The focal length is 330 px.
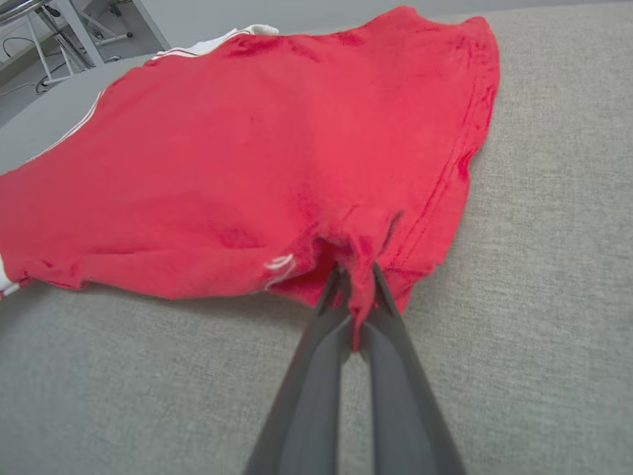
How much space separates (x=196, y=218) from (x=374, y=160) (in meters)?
0.119

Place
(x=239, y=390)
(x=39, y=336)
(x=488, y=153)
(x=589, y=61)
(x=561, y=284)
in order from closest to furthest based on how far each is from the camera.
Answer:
(x=561, y=284), (x=239, y=390), (x=488, y=153), (x=589, y=61), (x=39, y=336)

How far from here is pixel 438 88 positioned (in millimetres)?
217

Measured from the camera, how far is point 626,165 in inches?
6.07

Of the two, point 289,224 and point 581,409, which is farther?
point 289,224

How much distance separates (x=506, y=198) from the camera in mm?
166

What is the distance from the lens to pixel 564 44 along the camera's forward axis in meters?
0.227

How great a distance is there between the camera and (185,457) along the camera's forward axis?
0.159m

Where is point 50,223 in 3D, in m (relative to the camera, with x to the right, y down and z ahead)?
(-0.206, -0.011, 0.261)

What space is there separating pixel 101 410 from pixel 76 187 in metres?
0.189

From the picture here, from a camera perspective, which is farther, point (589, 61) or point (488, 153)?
point (589, 61)

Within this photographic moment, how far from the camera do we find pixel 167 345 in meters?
0.190

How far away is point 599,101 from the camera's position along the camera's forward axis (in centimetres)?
18.4

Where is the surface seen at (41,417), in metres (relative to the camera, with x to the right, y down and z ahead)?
(-0.169, 0.110, 0.203)

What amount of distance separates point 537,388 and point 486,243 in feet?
0.221

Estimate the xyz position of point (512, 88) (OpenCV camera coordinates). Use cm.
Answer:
(13.6, -10.4, 21.2)

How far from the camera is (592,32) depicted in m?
0.230

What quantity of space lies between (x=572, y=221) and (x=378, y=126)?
0.125m

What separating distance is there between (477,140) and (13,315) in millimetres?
354

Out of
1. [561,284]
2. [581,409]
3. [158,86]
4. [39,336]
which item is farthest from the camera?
[158,86]

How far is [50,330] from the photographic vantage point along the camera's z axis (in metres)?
0.231

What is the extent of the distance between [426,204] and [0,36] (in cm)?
344.7
